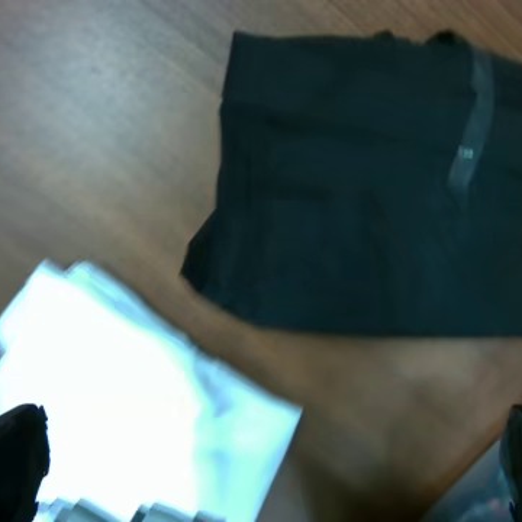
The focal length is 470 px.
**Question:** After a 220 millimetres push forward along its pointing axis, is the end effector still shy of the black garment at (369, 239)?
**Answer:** Nope

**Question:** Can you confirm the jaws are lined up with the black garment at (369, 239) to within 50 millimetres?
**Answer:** Nope

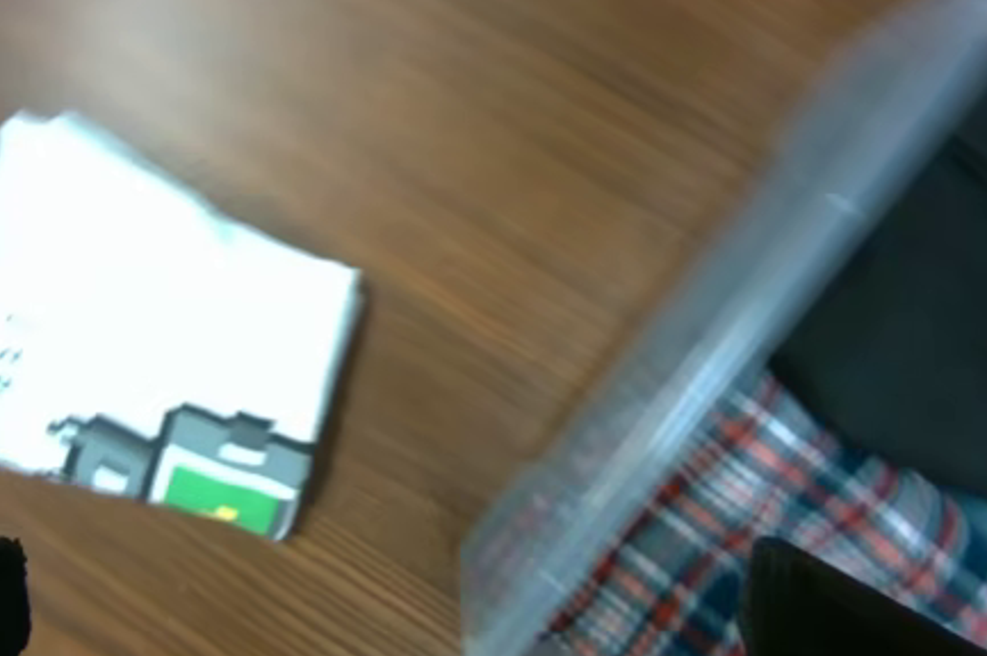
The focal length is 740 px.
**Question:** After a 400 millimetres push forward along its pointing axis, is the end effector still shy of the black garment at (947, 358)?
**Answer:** Nope

